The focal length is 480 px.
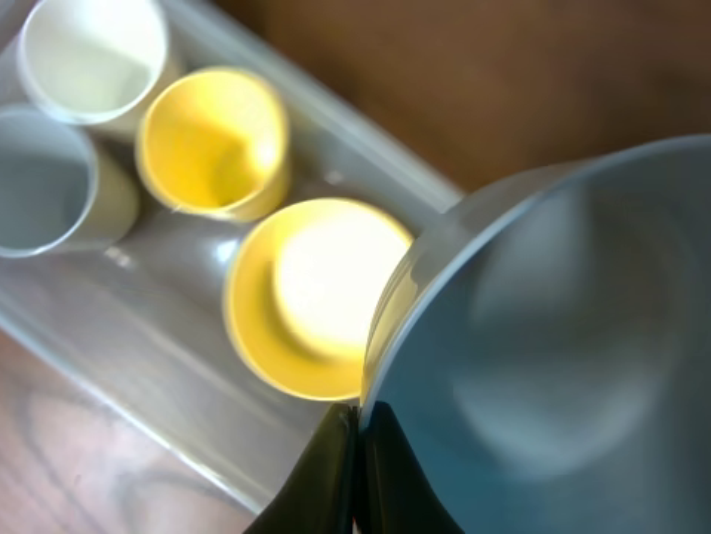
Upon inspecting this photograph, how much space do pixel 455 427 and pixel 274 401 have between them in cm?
21.0

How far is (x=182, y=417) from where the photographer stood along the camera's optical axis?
12.99 inches

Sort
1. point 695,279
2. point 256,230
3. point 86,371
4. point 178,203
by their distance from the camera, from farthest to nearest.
point 86,371
point 256,230
point 178,203
point 695,279

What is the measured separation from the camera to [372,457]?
0.228 ft

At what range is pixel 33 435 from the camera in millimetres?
326

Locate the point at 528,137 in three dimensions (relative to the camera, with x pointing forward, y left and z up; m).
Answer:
(0.346, -0.125, 0.094)

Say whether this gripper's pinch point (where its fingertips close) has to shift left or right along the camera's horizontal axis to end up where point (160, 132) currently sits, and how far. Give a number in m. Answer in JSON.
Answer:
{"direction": "left", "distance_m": 0.103}

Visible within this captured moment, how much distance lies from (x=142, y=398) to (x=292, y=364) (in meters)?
0.11

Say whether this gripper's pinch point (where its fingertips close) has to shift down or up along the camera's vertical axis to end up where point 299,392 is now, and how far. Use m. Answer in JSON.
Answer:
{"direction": "down", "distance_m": 0.039}

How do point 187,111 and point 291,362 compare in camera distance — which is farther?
point 291,362

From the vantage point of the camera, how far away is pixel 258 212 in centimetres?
30.1

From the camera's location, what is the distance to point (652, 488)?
0.471 ft

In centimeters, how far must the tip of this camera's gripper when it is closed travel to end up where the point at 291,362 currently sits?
21.2

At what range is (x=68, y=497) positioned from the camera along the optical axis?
0.33m

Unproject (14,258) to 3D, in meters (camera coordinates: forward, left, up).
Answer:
(0.329, 0.237, 0.006)

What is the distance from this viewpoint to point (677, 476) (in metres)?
0.14

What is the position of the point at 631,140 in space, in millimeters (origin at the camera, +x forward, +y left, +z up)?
(349, -202, 93)

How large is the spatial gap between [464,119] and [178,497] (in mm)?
332

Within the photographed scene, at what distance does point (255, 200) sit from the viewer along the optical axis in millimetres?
262

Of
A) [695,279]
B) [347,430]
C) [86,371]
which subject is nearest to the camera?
[347,430]

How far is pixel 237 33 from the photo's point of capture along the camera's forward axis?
34.0 centimetres

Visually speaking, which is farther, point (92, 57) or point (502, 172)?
point (502, 172)

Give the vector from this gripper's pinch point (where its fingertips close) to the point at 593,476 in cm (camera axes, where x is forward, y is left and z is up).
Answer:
(5.4, -7.4, -3.1)

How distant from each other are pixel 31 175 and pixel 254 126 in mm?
136

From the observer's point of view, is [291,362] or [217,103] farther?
[291,362]

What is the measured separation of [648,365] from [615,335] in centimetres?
1.4

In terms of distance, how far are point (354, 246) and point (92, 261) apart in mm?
184
